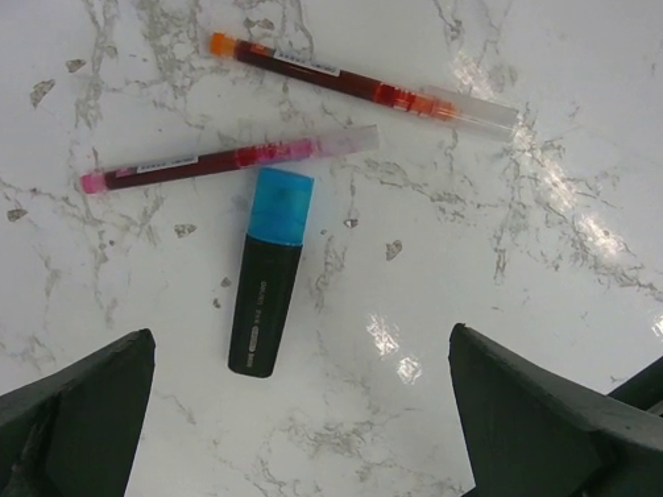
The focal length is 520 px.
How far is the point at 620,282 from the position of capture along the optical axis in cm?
26.7

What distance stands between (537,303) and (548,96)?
0.331 feet

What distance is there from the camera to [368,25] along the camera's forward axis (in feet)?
0.775

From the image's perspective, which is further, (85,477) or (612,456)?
(85,477)

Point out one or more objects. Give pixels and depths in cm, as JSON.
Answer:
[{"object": "red pen", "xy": [226, 160], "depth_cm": 23.8}, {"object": "counter", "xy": [36, 288], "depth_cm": 26.1}, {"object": "blue-capped marker", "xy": [268, 280], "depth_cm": 24.6}]

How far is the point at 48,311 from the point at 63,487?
202mm

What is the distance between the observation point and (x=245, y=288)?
9.81 inches

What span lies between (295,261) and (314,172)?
44 millimetres

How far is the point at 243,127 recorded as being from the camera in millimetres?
245

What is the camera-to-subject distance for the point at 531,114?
24.6 cm

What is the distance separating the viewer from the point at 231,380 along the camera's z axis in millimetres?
275

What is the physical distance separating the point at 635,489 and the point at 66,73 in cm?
26.2

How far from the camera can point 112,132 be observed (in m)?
0.244

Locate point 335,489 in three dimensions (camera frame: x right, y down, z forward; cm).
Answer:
(0.2, 14.0, 29.3)

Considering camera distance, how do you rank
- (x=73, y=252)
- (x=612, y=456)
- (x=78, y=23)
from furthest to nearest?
1. (x=73, y=252)
2. (x=78, y=23)
3. (x=612, y=456)

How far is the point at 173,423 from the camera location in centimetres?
28.1

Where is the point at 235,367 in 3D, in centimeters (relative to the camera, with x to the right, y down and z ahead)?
(-4.9, 6.1, 26.1)

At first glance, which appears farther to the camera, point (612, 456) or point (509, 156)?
point (509, 156)
